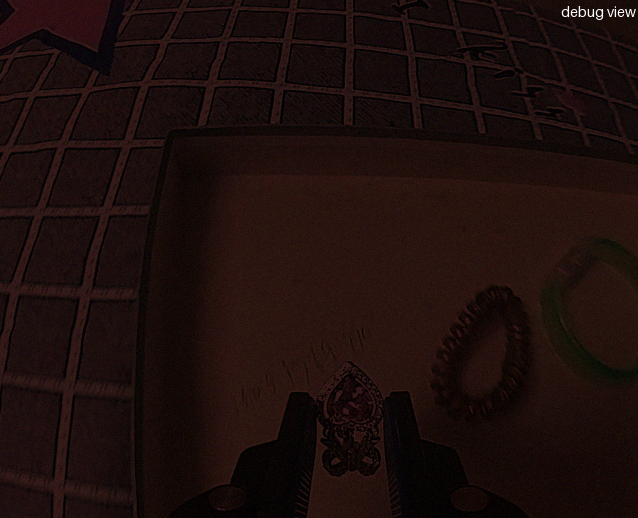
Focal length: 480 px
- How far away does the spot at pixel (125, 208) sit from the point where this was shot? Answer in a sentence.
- The depth is 0.221 meters.
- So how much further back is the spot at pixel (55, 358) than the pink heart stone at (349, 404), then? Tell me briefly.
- 0.064 meters behind.
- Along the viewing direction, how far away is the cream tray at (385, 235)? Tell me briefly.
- Estimated at 0.222 meters.
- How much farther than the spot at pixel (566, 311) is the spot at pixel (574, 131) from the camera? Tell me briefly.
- About 0.064 meters further away.
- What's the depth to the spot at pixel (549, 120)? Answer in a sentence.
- The camera is 0.277 meters from the spot at pixel (549, 120).
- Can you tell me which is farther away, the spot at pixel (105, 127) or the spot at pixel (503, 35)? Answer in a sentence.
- The spot at pixel (503, 35) is further away.
